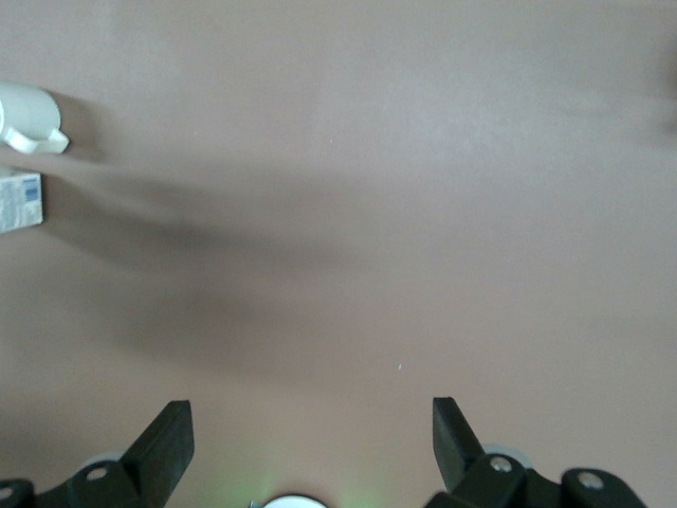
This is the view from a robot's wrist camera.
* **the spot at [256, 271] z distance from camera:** 59.1cm
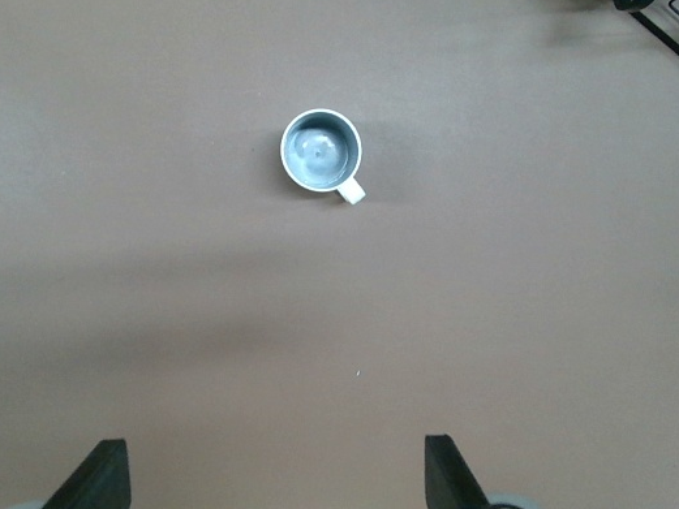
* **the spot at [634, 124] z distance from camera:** 62.1cm
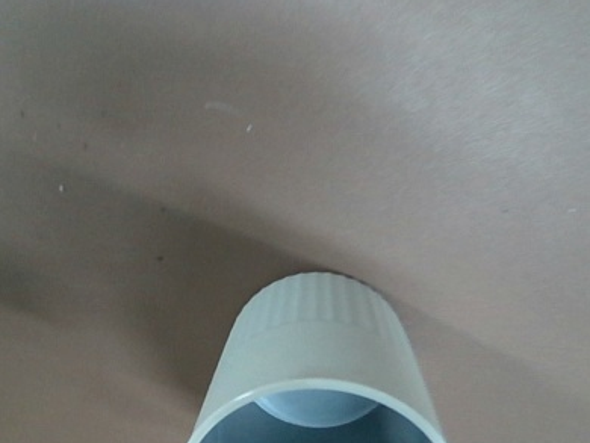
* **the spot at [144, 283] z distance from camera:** 23.9cm
